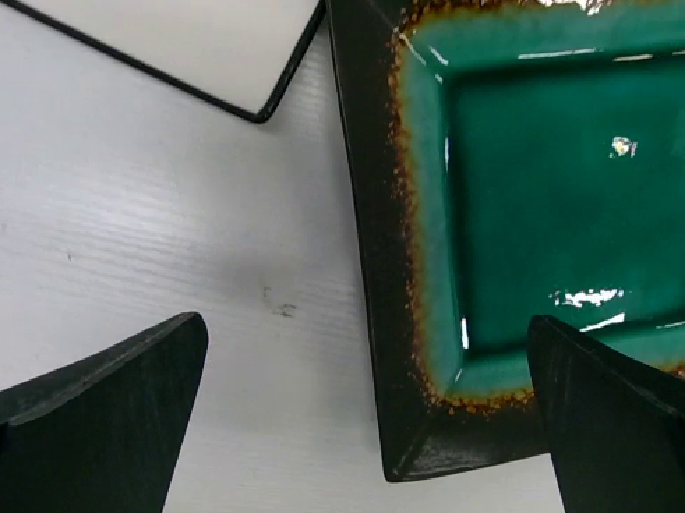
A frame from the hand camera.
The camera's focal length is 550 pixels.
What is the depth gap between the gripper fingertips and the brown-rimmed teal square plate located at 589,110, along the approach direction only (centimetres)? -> 10.2 cm.
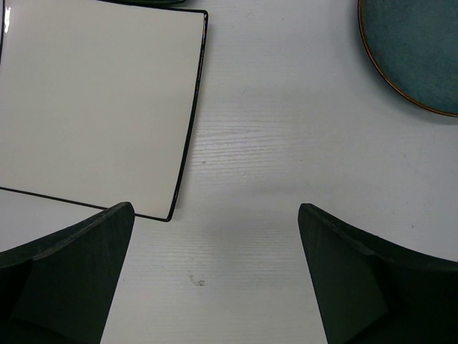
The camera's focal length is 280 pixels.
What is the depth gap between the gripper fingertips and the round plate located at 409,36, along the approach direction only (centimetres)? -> 21.0 cm.
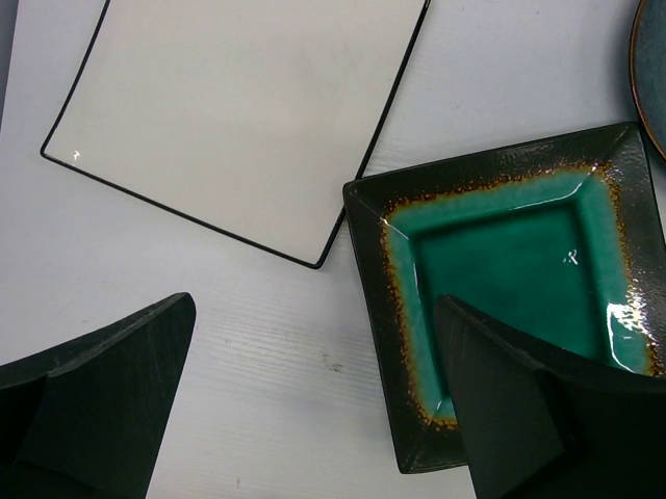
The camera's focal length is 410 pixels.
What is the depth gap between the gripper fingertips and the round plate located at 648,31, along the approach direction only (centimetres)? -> 20.3 cm.
